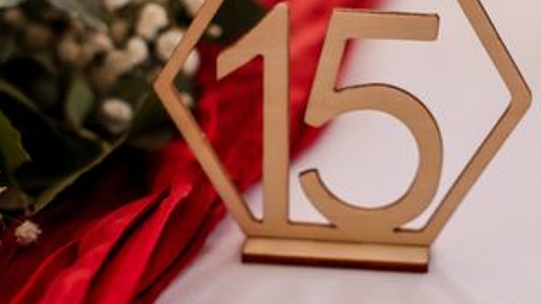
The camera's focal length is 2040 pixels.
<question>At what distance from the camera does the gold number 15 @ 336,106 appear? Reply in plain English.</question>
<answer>It's roughly 56.8 cm from the lens.</answer>
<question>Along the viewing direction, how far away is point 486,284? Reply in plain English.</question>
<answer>It's 56.4 cm away.</answer>
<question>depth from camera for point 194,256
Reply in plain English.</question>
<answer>It's about 57.8 cm away.</answer>
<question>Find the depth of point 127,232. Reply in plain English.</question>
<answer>Point 127,232 sits about 56.3 cm away.</answer>
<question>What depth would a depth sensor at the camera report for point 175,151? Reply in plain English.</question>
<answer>Roughly 61.6 cm from the viewpoint.</answer>
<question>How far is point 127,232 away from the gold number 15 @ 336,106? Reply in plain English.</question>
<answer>It's about 6.7 cm.</answer>
